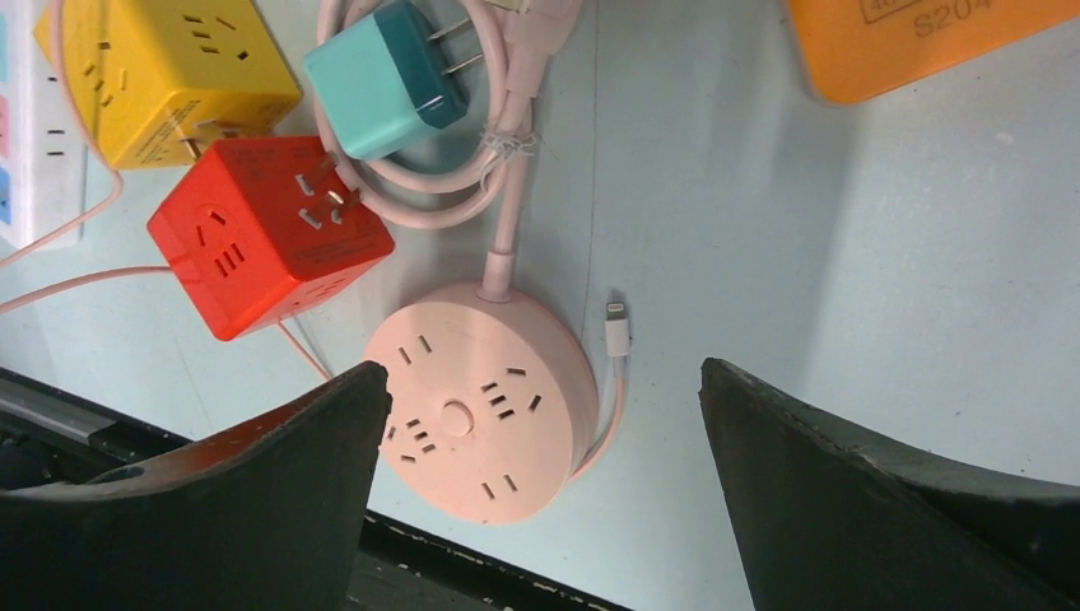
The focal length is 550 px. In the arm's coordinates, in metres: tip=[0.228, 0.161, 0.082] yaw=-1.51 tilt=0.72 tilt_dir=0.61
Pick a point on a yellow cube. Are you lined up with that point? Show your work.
Yellow cube: at (177, 70)
Where the gripper would land if it went straight down: (619, 306)
Error right in the image ≈ -0.147 m
Error up in the image ≈ 0.084 m
Image right, in the arm's axes = (cos(yaw), sin(yaw)) = (cos(-1.51), sin(-1.51)) = (0.061, -0.998)
Image up, in the arm's axes = (-sin(yaw), cos(yaw)) = (0.998, 0.061)
Move = error right × image right + error up × image up = -0.147 × (0.061, -0.998) + 0.084 × (0.998, 0.061) = (0.075, 0.152) m
Goal = tip + move = (0.228, 0.161) + (0.075, 0.152) = (0.303, 0.313) m
Distance to move = √(0.075² + 0.152²) = 0.169 m
Lined up (within 0.02 m)? 0.169 ≥ 0.02, so no
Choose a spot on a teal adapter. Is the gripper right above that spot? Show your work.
Teal adapter: at (391, 101)
Where the gripper would land if it went straight down: (619, 306)
Error right in the image ≈ -0.075 m
Error up in the image ≈ 0.074 m
Image right, in the arm's axes = (cos(yaw), sin(yaw)) = (cos(-1.51), sin(-1.51)) = (0.061, -0.998)
Image up, in the arm's axes = (-sin(yaw), cos(yaw)) = (0.998, 0.061)
Move = error right × image right + error up × image up = -0.075 × (0.061, -0.998) + 0.074 × (0.998, 0.061) = (0.069, 0.079) m
Goal = tip + move = (0.228, 0.161) + (0.069, 0.079) = (0.297, 0.240) m
Distance to move = √(0.069² + 0.079²) = 0.105 m
Lined up (within 0.02 m)? 0.105 ≥ 0.02, so no
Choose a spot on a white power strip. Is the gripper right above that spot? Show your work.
White power strip: at (42, 149)
Where the gripper would land if it went straight down: (619, 306)
Error right in the image ≈ -0.313 m
Error up in the image ≈ 0.056 m
Image right, in the arm's axes = (cos(yaw), sin(yaw)) = (cos(-1.51), sin(-1.51)) = (0.061, -0.998)
Image up, in the arm's axes = (-sin(yaw), cos(yaw)) = (0.998, 0.061)
Move = error right × image right + error up × image up = -0.313 × (0.061, -0.998) + 0.056 × (0.998, 0.061) = (0.037, 0.316) m
Goal = tip + move = (0.228, 0.161) + (0.037, 0.316) = (0.265, 0.477) m
Distance to move = √(0.037² + 0.316²) = 0.318 m
Lined up (within 0.02 m)? 0.318 ≥ 0.02, so no
